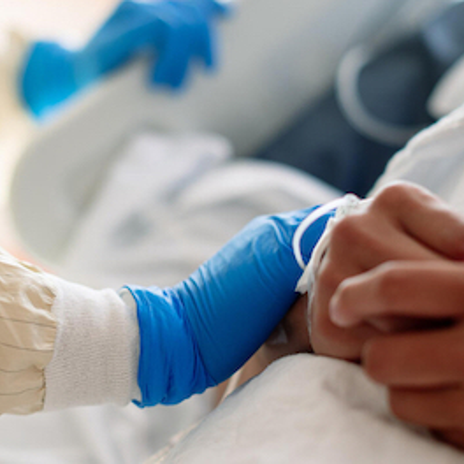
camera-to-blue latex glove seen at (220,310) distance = 469 millimeters
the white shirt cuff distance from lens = 443 millimeters
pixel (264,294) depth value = 468 millimeters
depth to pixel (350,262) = 378 millimeters
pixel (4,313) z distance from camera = 418 millimeters
